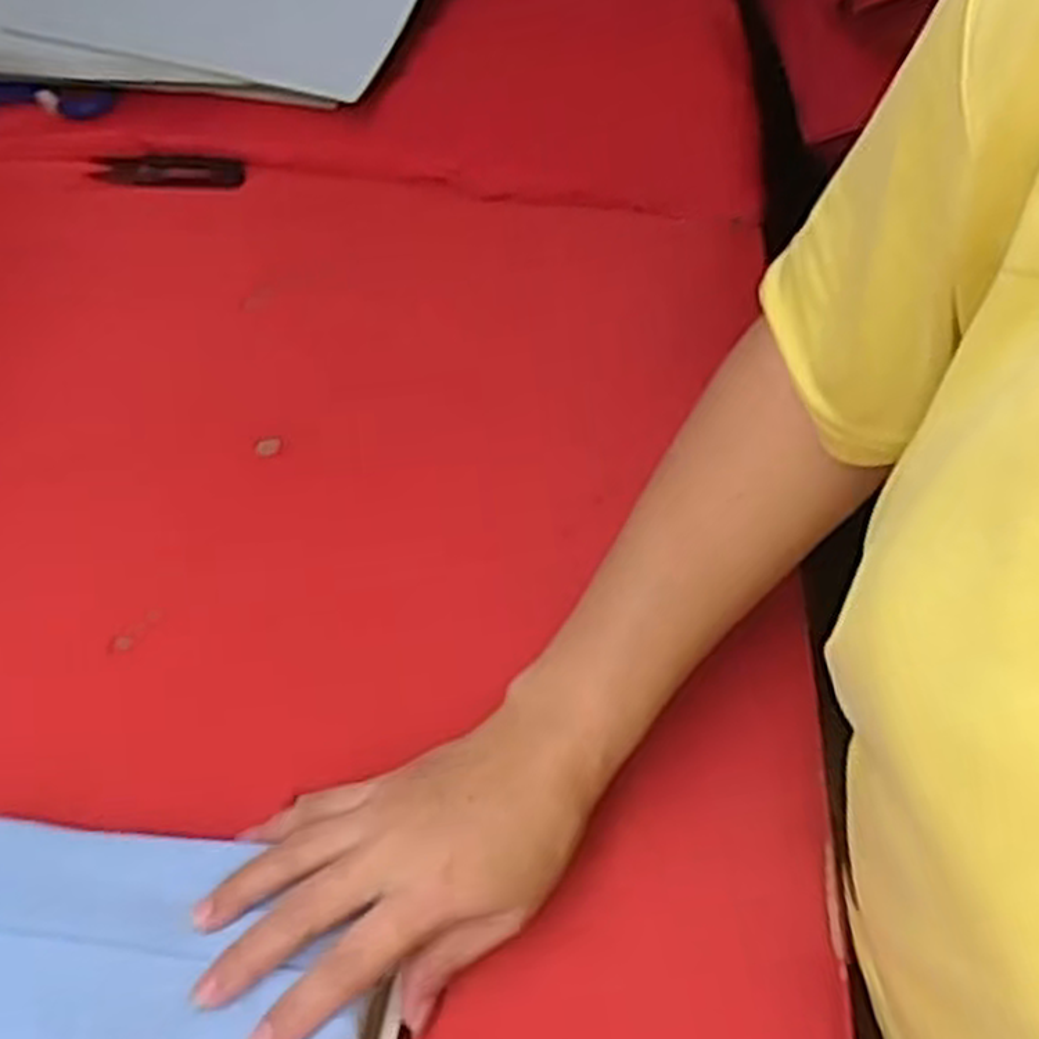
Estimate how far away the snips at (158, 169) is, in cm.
66.6
